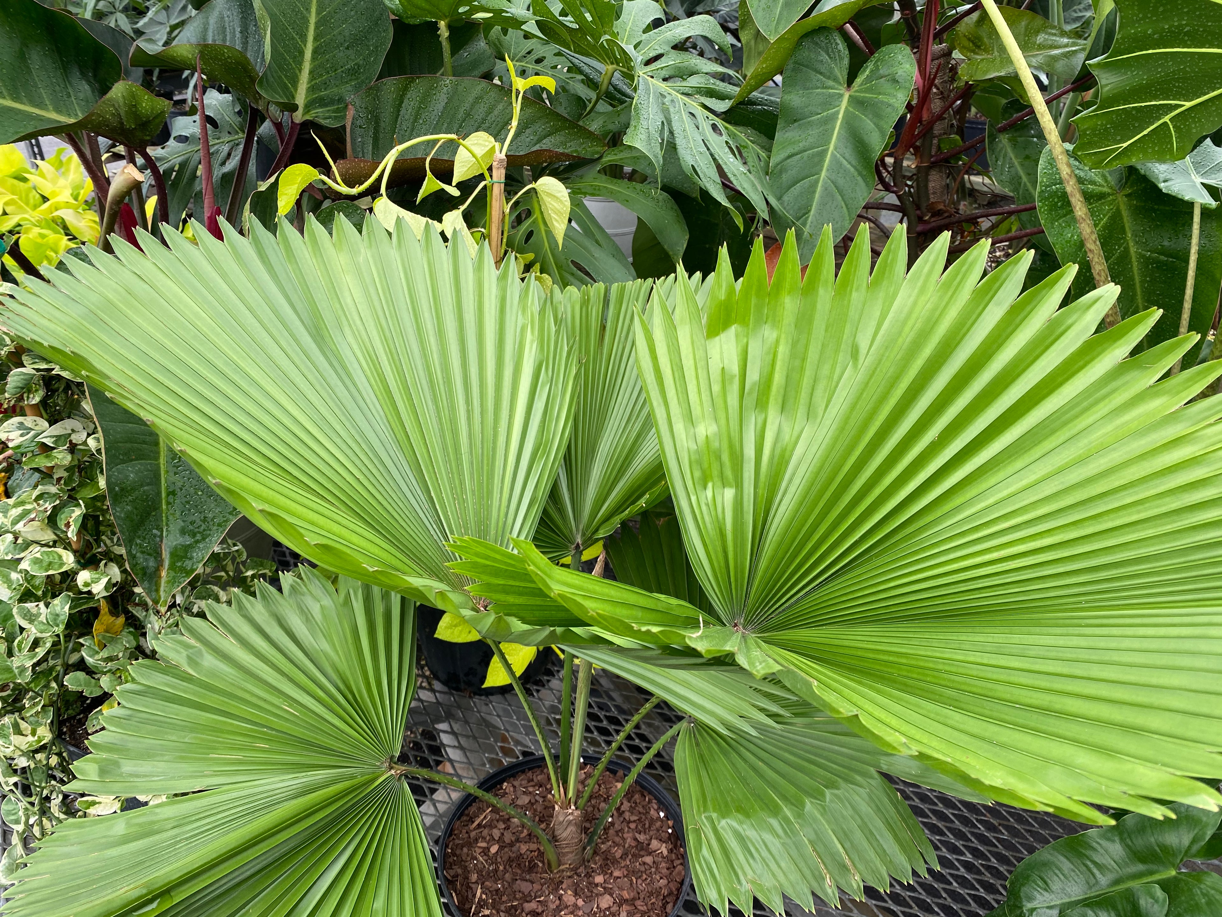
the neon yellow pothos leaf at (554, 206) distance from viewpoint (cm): 89.9
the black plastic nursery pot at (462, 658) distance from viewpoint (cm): 115.6
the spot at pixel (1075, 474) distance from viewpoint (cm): 58.7
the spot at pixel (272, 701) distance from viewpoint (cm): 72.6
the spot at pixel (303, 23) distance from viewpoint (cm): 102.9
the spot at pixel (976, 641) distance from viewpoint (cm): 56.1
